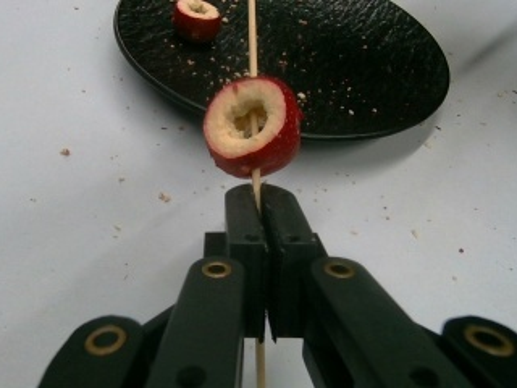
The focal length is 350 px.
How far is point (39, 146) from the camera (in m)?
0.169
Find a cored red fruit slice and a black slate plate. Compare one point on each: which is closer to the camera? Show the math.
Cored red fruit slice: pixel (259, 96), depth ≈ 8.9 cm
Black slate plate: pixel (354, 54), depth ≈ 23.5 cm
Depths: 8.9 < 23.5
Closer to the camera: cored red fruit slice
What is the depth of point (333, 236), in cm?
15.5
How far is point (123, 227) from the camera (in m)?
0.147
